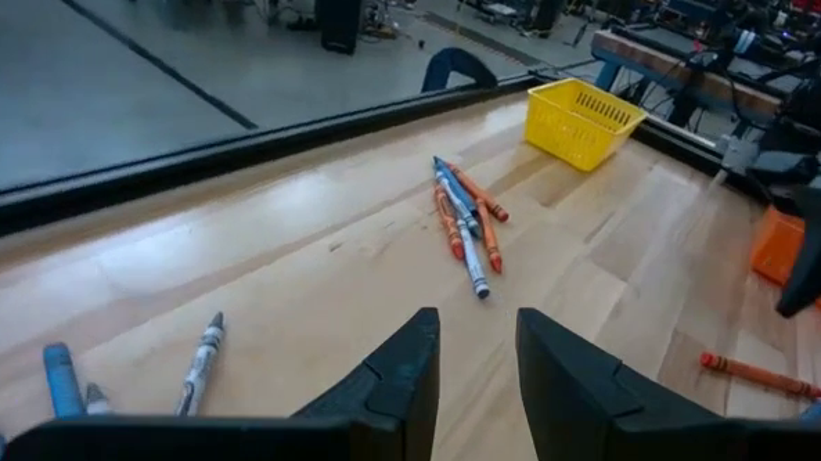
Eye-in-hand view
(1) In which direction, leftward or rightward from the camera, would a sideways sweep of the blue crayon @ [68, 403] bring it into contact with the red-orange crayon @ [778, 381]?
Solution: rightward
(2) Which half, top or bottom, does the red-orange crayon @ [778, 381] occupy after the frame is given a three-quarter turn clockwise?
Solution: top
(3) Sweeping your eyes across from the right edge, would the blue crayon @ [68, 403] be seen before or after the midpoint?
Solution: after
